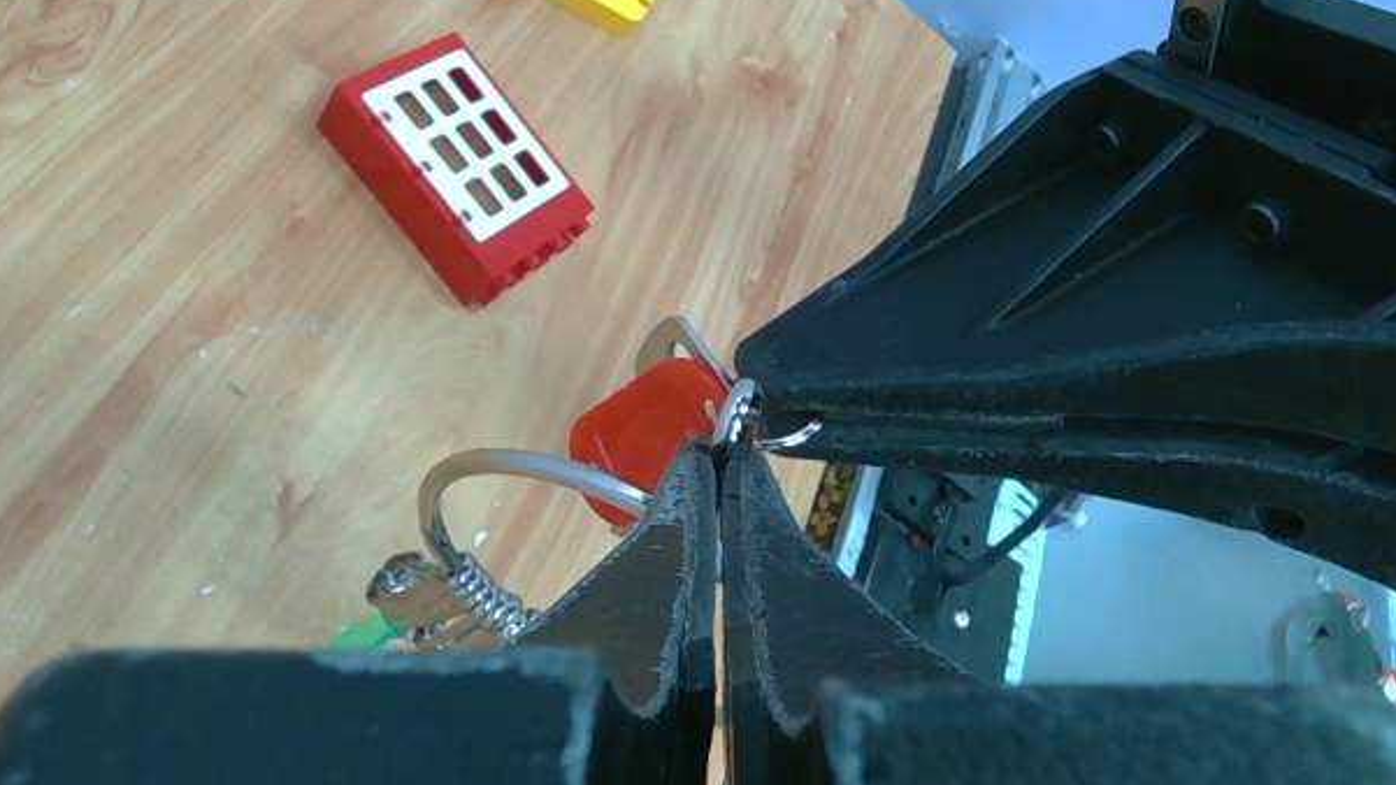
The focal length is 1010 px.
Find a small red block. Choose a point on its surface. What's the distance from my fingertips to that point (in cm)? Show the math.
Where the fingertips would meet: pixel (721, 466), depth: about 14.9 cm
Small red block: pixel (428, 131), depth: about 40.0 cm
Ahead = object depth - fingertip depth = 40.0 - 14.9 = 25.1 cm
Right of the fingertips: about -11.9 cm
Down from the fingertips: about -10.4 cm
Straight-line distance = sqrt(ahead^2 + right^2 + down^2) = sqrt(25.1^2 + (-11.9)^2 + (-10.4)^2) = 29.7 cm
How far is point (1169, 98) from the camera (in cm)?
15.4
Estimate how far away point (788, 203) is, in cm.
55.4
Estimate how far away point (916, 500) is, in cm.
52.1
